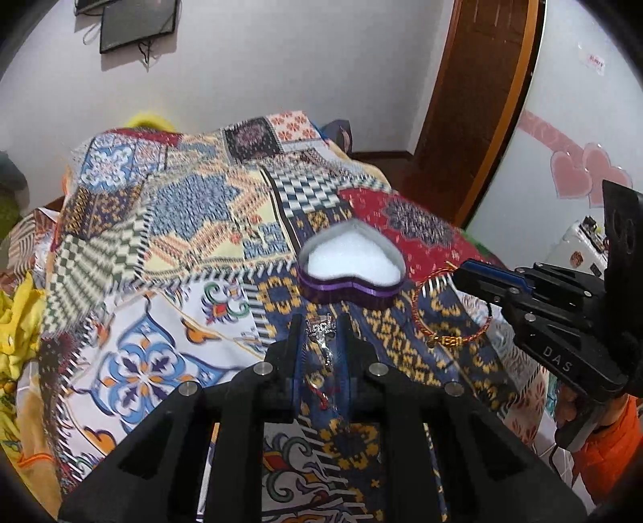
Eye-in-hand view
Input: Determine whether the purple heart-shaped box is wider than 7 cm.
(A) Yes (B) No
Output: (A)
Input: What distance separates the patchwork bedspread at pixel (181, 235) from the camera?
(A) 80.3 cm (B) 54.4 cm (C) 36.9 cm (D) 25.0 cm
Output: (D)
